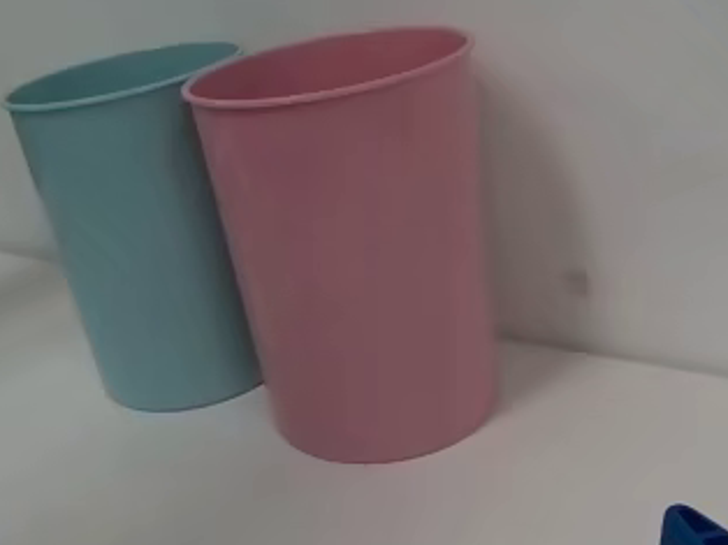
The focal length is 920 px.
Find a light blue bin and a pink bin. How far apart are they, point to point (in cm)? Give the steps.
Light blue bin: pixel (140, 226), depth ≈ 57.1 cm
Pink bin: pixel (367, 244), depth ≈ 47.3 cm
Gap across the image ≈ 13.7 cm
Depth gap = 57.1 - 47.3 = 9.8 cm
Total distance = √(gap across the image² + depth gap²) = √(13.7² + 9.8²) = 16.8 cm
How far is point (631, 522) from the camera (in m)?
0.447
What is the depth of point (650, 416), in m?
0.527
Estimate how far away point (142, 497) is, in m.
0.545
